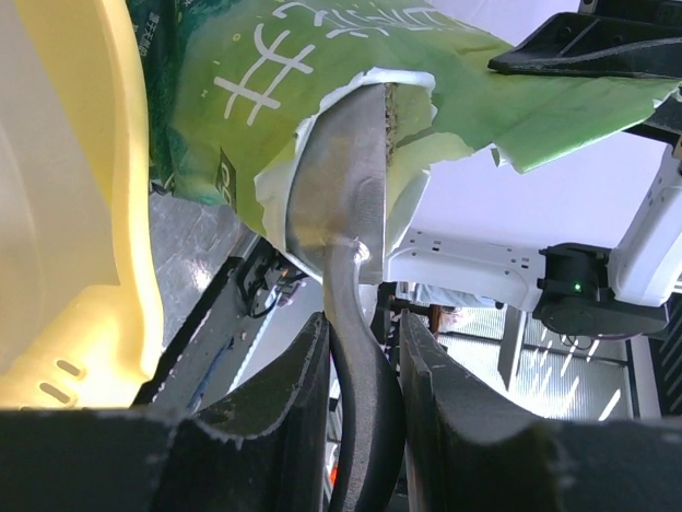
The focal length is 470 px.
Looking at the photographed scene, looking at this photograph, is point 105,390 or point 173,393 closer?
point 105,390

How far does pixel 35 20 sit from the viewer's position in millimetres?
187

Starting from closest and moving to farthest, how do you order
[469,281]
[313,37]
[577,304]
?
[313,37], [577,304], [469,281]

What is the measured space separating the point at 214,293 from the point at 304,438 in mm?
483

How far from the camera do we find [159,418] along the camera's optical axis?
3.4 centimetres

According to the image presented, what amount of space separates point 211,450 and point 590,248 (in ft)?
1.883

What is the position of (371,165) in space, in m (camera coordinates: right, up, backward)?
(0.011, 0.031, -0.162)

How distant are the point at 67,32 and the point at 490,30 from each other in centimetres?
61.7

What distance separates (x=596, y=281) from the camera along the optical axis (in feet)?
1.659

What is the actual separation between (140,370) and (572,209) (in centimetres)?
76.3

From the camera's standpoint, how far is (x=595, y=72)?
8.75 inches

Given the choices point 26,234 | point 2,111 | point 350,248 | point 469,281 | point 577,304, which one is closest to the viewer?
point 350,248

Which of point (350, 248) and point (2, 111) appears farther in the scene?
point (2, 111)

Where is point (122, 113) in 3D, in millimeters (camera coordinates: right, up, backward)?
(-80, 53, -179)

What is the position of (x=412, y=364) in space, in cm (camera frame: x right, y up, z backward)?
(1.5, -2.3, -9.9)

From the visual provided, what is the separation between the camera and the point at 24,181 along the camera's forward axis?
0.253 meters

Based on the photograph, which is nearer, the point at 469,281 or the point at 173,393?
the point at 173,393

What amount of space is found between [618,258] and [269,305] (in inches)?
16.73

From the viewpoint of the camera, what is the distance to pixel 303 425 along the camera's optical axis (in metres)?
0.069

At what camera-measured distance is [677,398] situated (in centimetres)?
357.4

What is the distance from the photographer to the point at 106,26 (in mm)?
158

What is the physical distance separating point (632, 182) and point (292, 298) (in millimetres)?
576

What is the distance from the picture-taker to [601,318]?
19.54 inches
